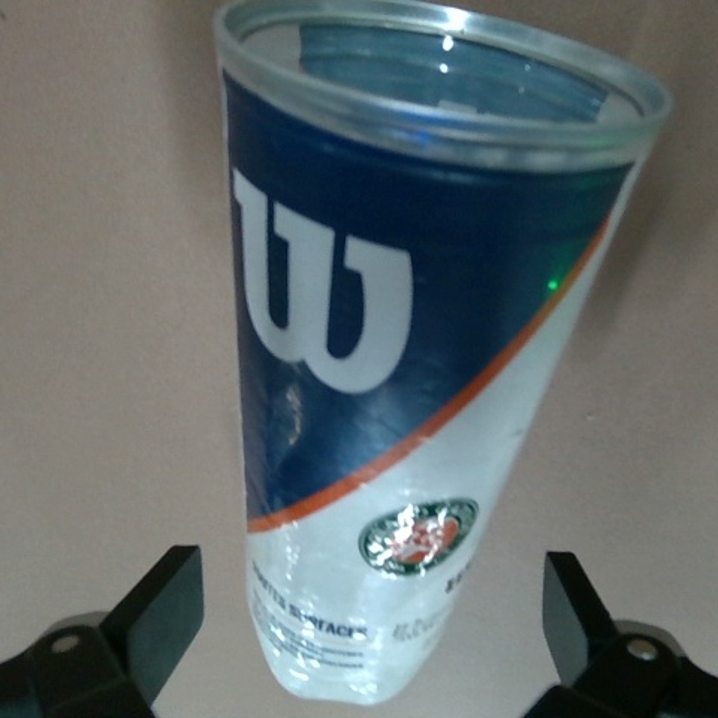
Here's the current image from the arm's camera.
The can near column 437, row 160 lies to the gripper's right.
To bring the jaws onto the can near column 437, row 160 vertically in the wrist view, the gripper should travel 10 cm up.
